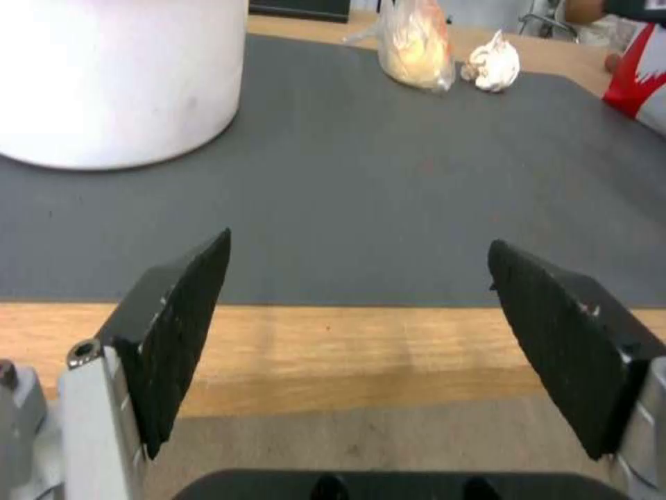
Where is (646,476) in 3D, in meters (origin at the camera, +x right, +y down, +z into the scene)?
(0.068, 0.036, 0.073)

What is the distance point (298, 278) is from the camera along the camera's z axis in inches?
7.18

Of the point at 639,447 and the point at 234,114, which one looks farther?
the point at 234,114

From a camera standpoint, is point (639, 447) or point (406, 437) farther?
point (406, 437)

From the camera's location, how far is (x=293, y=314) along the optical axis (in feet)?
0.55

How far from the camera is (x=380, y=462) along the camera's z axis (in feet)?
3.06

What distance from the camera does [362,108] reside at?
344 millimetres

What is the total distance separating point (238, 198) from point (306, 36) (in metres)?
0.36

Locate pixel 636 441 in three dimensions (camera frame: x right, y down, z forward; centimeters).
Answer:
(6.8, 3.1, 7.5)

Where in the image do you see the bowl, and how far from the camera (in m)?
[117, 76], 0.184 m

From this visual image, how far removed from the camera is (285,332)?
16.0 centimetres

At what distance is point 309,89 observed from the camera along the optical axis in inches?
14.03

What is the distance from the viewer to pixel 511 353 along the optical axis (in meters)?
0.17

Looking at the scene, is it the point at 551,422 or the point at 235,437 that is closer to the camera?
the point at 235,437

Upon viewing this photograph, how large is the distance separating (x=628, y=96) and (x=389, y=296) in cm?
48.1

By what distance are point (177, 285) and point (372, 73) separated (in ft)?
1.25

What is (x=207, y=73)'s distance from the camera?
0.732 feet

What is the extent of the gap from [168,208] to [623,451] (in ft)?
0.71
